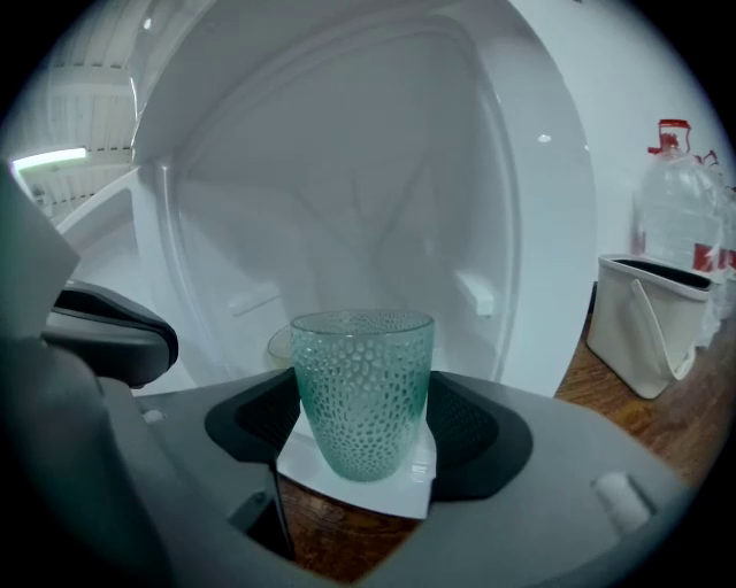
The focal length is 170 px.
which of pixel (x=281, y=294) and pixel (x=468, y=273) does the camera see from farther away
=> pixel (x=281, y=294)
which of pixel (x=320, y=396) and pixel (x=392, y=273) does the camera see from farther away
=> pixel (x=392, y=273)
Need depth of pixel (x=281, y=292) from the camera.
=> 222 mm
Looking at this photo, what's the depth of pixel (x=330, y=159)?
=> 201 mm
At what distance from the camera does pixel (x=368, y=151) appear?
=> 185 mm
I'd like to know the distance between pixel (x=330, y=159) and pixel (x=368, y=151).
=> 54 mm
